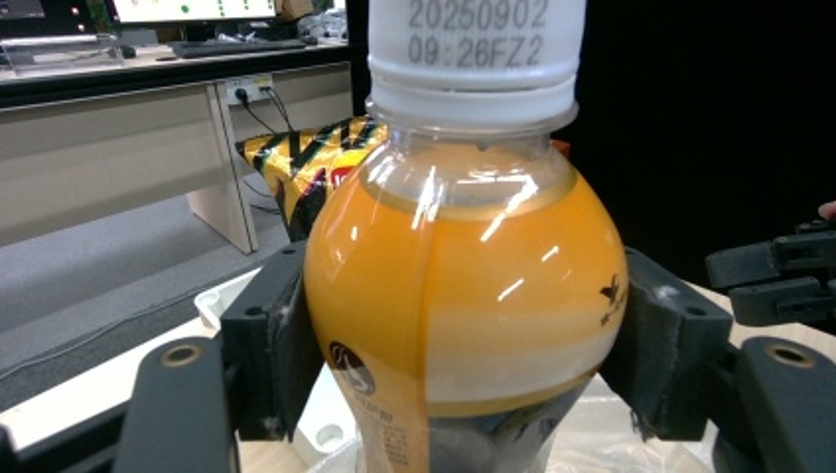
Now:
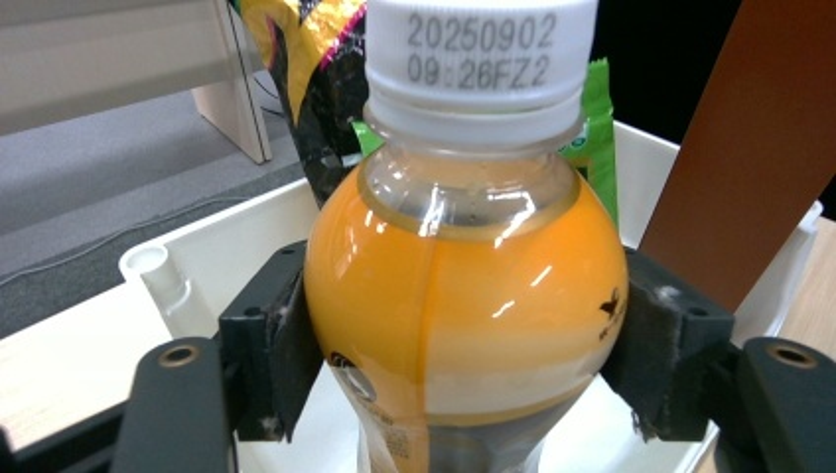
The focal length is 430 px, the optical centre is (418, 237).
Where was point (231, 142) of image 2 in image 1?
[221, 236]
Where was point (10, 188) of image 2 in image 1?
[14, 288]
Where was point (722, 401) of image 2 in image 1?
on the gripper
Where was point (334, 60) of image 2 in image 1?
[308, 193]
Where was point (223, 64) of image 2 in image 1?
[218, 170]
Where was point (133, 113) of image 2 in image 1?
[130, 214]
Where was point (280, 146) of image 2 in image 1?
[267, 237]
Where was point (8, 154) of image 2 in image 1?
[13, 258]
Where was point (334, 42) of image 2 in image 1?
[307, 185]
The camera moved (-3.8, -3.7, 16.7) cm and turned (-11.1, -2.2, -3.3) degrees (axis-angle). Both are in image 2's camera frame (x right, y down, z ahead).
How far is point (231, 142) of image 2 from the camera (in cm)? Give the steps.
Match in image 1: (221, 236)
Lens distortion: small
Corrected for the turn = (221, 236) rotated by (11.1, 2.2, 3.3) degrees = (239, 141)
Parallax in x = 239 - 231 = 8 px, too small to triangulate
Depth ≈ 165.4 cm
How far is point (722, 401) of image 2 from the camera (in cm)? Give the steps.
Match in image 1: it moves with the camera, so can't triangulate
Depth ≈ 6.5 cm
